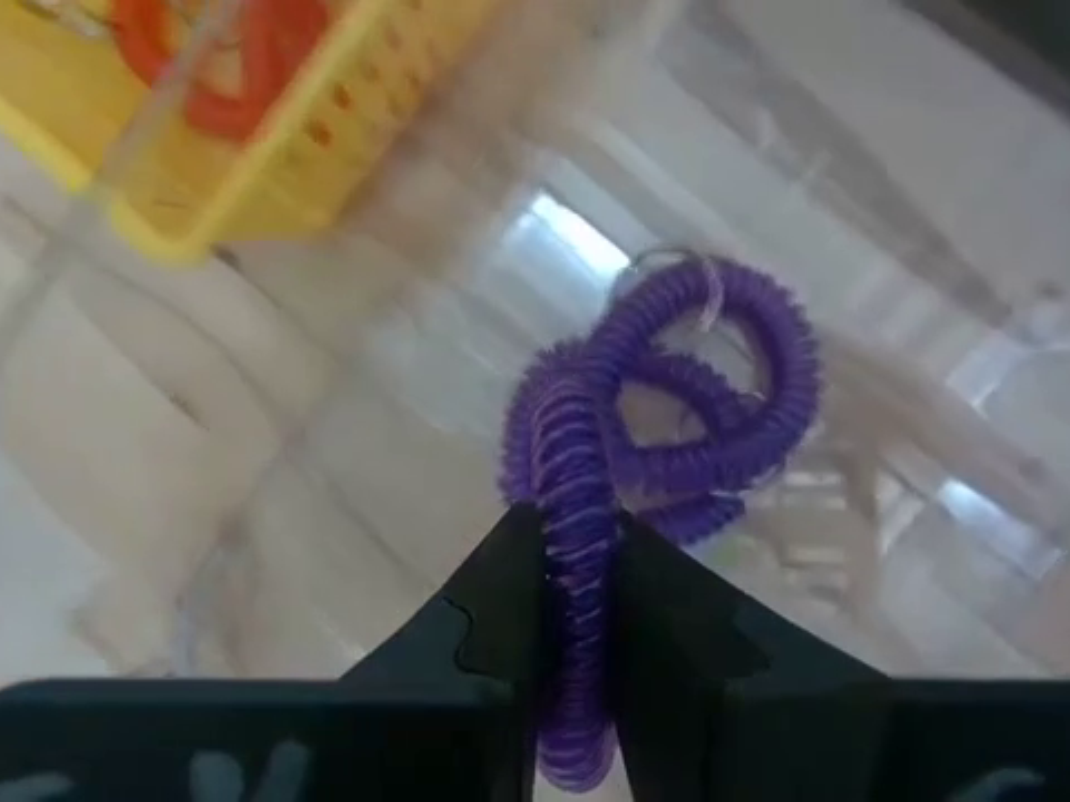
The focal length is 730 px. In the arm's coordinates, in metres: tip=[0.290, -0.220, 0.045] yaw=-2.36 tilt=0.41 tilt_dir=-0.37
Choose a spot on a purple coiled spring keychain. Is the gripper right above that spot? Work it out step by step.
Purple coiled spring keychain: at (678, 468)
Where the gripper would land: (592, 495)
Error right in the picture ≈ 0.018 m
Error up in the picture ≈ 0.007 m
Picture right, in the arm's axes = (cos(yaw), sin(yaw)) = (cos(-2.36), sin(-2.36)) = (-0.710, -0.704)
Picture up, in the arm's axes = (-sin(yaw), cos(yaw)) = (0.704, -0.710)
Move = error right · picture right + error up · picture up = 0.018 · (-0.710, -0.704) + 0.007 · (0.704, -0.710) = (-0.008, -0.018) m
Target = tip + move = (0.290, -0.220) + (-0.008, -0.018) = (0.282, -0.238) m
Length of the move = √((-0.008)² + (-0.018)²) = 0.01970 m
Lined up (within 0.02 m)? 0.01970 < 0.02, so yes
